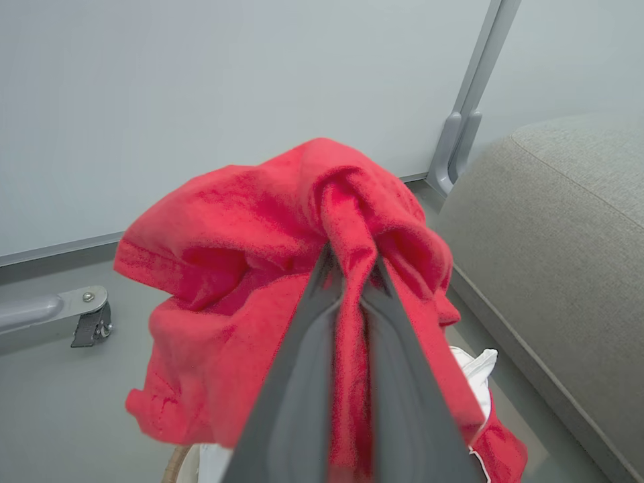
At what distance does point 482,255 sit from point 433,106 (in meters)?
0.36

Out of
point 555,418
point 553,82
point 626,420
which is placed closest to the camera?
point 626,420

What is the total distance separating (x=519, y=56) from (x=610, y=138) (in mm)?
376

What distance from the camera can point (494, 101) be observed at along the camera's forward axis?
73.3cm

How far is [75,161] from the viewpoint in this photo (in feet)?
1.50

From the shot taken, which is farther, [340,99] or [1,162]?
[340,99]

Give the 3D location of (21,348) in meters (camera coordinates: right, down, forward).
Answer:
(-0.447, 0.160, 0.491)

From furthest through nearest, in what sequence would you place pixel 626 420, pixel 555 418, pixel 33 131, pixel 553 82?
pixel 553 82, pixel 555 418, pixel 33 131, pixel 626 420

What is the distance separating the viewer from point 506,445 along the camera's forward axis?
31.0cm

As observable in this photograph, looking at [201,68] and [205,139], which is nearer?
[201,68]

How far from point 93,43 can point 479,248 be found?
572mm

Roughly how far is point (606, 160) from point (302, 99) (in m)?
0.44

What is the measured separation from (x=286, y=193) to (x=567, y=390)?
1.592ft

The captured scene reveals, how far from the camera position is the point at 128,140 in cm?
46.9

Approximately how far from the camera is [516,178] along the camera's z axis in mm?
417

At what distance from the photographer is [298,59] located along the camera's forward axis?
48.9 cm

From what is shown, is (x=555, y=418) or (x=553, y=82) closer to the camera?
(x=555, y=418)

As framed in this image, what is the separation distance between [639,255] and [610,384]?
0.15 metres

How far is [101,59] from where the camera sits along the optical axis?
1.284 ft

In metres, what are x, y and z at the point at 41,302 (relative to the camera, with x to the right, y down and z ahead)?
(-0.381, 0.084, 0.452)

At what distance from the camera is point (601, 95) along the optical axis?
35.11 inches

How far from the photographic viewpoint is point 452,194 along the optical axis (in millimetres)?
529

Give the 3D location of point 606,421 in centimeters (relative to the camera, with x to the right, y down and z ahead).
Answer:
(33.5, 21.4, 35.6)
